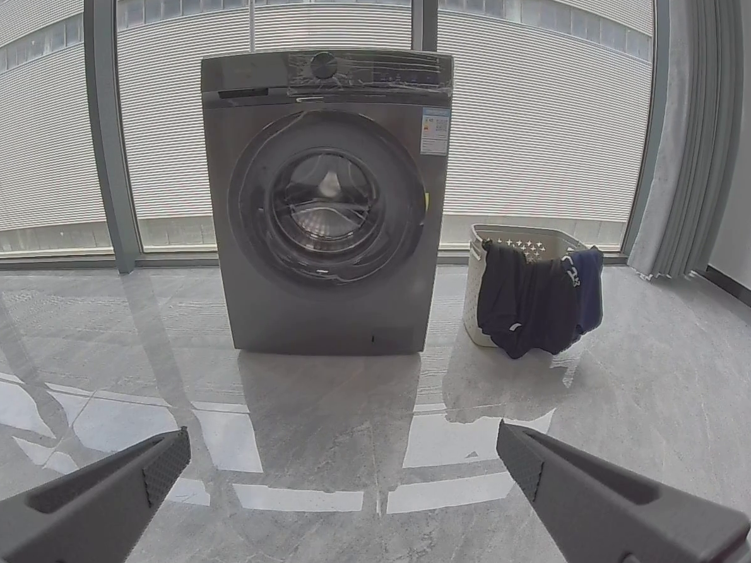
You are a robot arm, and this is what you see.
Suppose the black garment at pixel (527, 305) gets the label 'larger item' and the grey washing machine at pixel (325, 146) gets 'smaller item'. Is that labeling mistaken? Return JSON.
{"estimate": "yes"}
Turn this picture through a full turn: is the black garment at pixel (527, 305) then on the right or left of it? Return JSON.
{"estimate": "right"}
